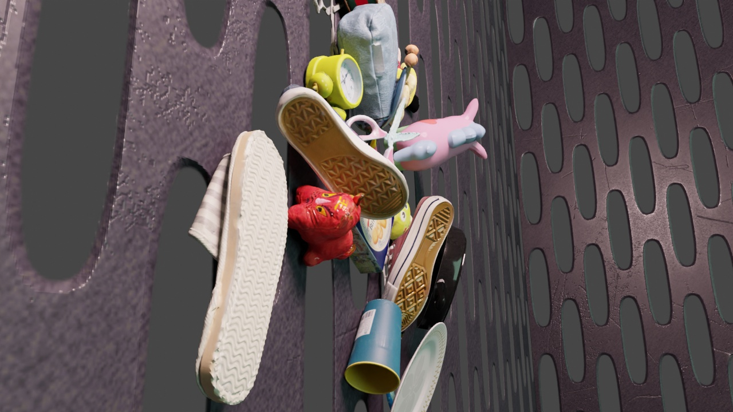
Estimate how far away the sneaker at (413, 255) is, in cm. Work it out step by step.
Opposite edges: (445, 198), (401, 330)
Real span across the view ~ 23.4 cm
Span in pixels = sqrt((445 - 401)**2 + (330 - 198)**2) = 139 px
Focal length ~ 530 px
Depth = focal length * real span / span in pixels = 530 * 23.4 / 139 = 89.2 cm
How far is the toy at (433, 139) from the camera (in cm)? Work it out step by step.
Opposite edges: (395, 145), (485, 128)
Real span across the view ~ 17.3 cm
Span in pixels = sqrt((485 - 395)**2 + (145 - 128)**2) = 92 px
Depth = focal length * real span / span in pixels = 530 * 17.3 / 92 = 99.7 cm
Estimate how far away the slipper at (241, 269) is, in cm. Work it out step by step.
Opposite edges: (246, 130), (227, 404)
Real span across the view ~ 26.6 cm
Span in pixels = sqrt((246 - 227)**2 + (404 - 130)**2) = 275 px
Depth = focal length * real span / span in pixels = 530 * 26.6 / 275 = 51.3 cm
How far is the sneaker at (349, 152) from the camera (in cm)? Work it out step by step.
Opposite edges: (279, 100), (398, 212)
Real span across the view ~ 21.6 cm
Span in pixels = sqrt((398 - 279)**2 + (212 - 100)**2) = 163 px
Depth = focal length * real span / span in pixels = 530 * 21.6 / 163 = 70.2 cm
